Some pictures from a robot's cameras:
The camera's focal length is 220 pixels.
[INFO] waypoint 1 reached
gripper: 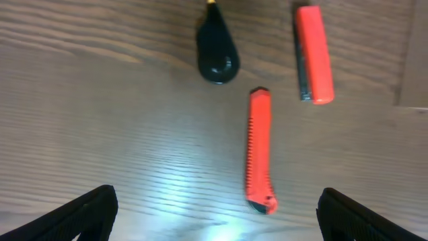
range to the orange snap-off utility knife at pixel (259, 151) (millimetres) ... 255
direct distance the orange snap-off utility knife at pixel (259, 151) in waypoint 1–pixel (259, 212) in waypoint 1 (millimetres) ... 74
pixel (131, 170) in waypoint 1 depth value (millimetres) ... 262
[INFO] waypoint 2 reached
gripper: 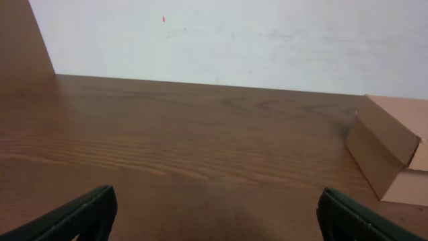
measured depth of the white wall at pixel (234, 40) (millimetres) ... 564
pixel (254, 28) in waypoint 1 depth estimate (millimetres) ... 252
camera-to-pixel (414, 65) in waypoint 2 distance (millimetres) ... 545
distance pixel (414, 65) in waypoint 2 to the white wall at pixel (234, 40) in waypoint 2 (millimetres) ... 460
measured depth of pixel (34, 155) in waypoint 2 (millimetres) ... 364
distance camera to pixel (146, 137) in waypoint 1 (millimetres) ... 259
